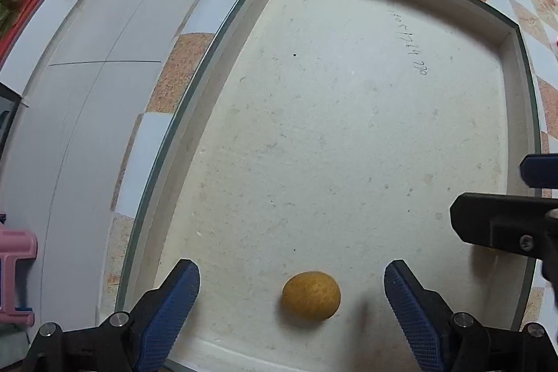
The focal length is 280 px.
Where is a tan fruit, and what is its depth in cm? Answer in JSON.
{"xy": [311, 300], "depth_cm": 11.2}
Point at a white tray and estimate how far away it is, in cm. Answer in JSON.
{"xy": [217, 71], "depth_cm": 14.2}
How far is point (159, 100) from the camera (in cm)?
15.5
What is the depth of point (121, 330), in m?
0.064
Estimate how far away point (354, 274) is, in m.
0.136
